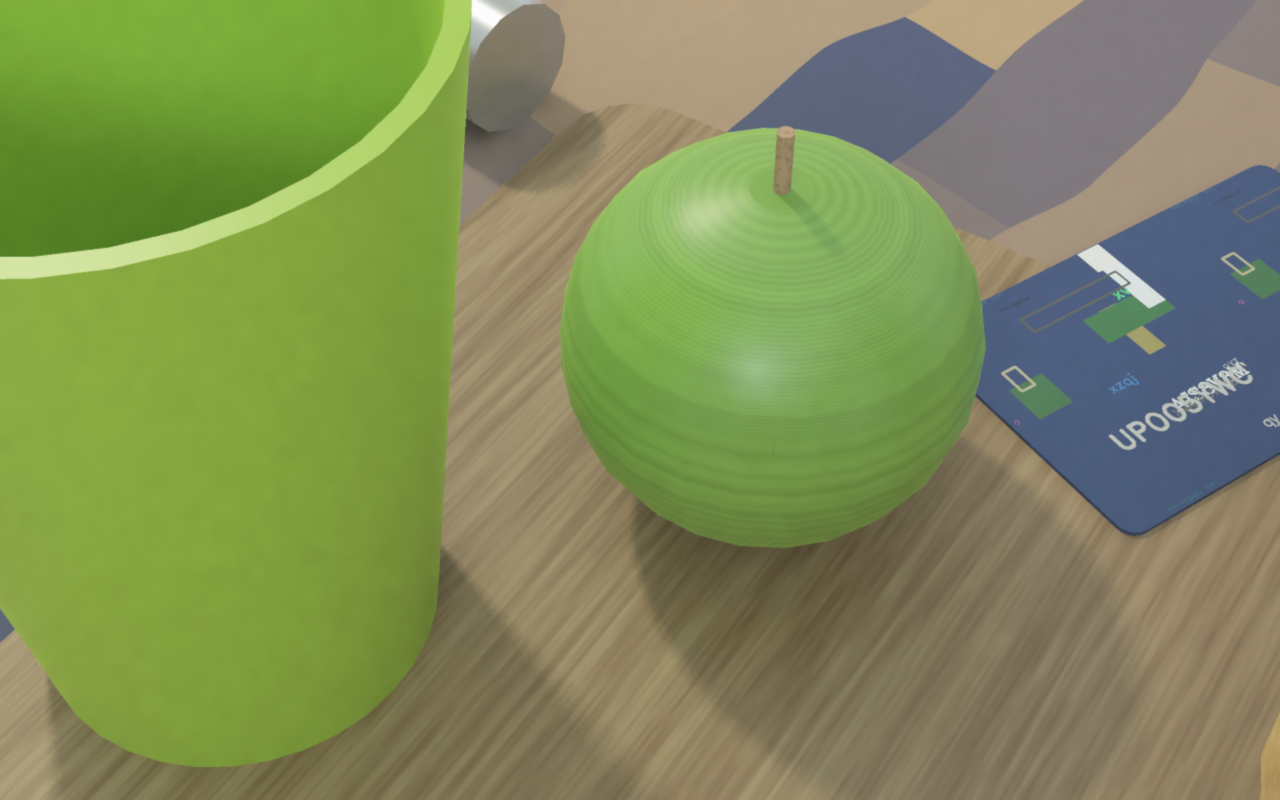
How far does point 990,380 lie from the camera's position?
12.01 inches

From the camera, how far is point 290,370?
0.629 ft

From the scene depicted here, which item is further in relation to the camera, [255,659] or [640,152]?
[640,152]

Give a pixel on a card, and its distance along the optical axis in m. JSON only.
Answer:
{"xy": [1149, 355], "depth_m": 0.309}

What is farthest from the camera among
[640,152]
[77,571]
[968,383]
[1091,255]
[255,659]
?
[640,152]

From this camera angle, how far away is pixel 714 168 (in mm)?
255

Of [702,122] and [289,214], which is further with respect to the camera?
[702,122]

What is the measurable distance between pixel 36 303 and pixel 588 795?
116 millimetres

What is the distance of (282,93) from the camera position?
0.806 ft

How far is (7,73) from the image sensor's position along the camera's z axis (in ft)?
0.778

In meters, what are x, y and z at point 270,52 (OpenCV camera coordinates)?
(-0.050, -0.047, 0.242)

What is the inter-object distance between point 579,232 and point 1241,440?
0.122m

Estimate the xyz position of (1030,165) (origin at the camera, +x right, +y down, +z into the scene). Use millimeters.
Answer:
(75, -45, 346)

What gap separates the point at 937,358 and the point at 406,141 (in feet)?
0.310

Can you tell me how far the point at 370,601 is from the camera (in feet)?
0.785

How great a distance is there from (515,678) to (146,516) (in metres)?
0.079

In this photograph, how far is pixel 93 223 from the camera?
256 millimetres

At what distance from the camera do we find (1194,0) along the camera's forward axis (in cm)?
38.3
